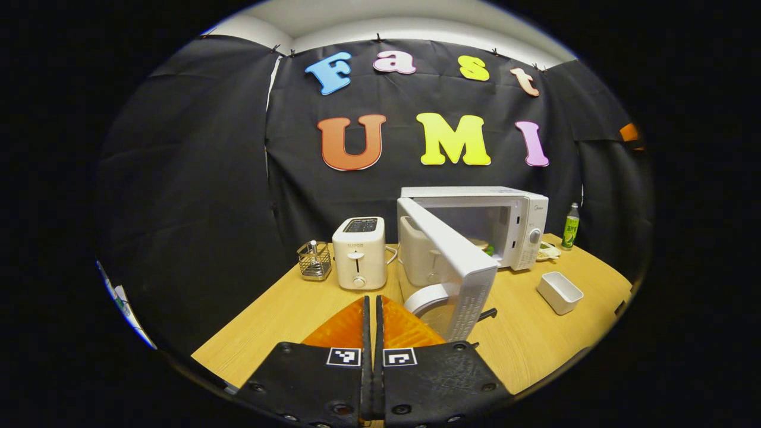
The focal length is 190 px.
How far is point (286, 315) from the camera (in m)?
0.316
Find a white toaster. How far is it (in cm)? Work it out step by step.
Pixel: (360, 233)
Endpoints: (335, 254), (384, 252)
Size in pixels = √((384 − 335)² + (254 − 252)²) = 49 px
Physical size ≈ 11.0 cm
Distance = focal length × physical size ÷ size in pixels = 190 × 11.0 ÷ 49 = 42.7 cm
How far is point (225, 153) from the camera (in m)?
0.500
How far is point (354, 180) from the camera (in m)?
0.768
